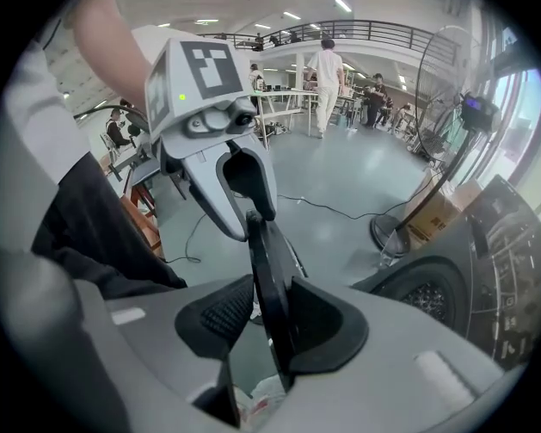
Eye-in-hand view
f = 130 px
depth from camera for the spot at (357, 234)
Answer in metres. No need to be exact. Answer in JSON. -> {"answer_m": 0.89}
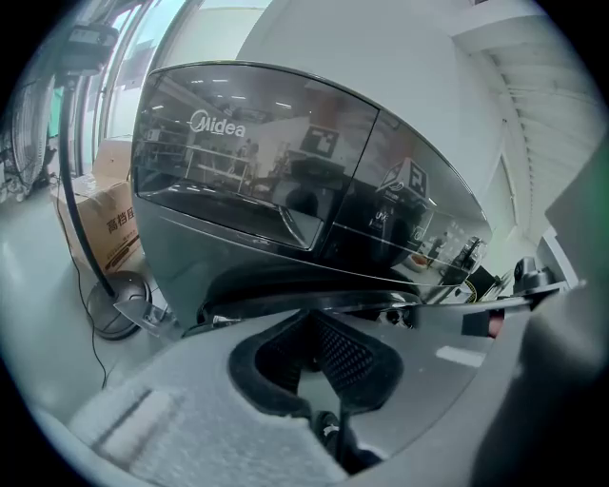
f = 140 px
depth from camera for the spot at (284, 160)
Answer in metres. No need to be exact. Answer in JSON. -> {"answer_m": 0.09}
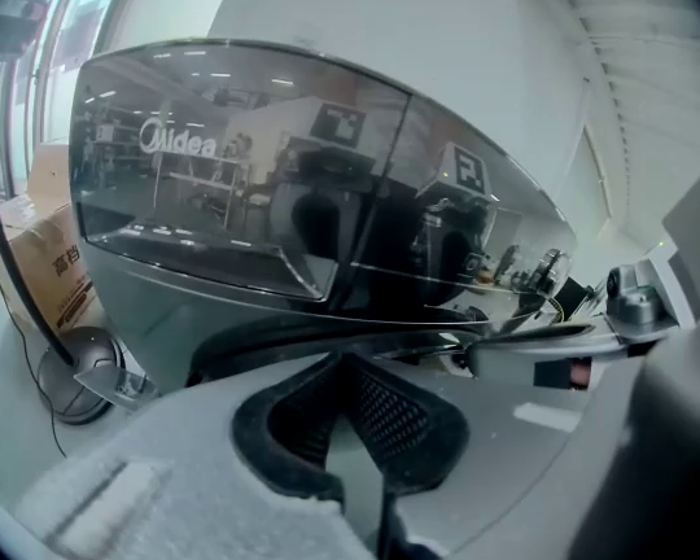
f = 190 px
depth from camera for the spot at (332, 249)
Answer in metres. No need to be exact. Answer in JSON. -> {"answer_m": 0.11}
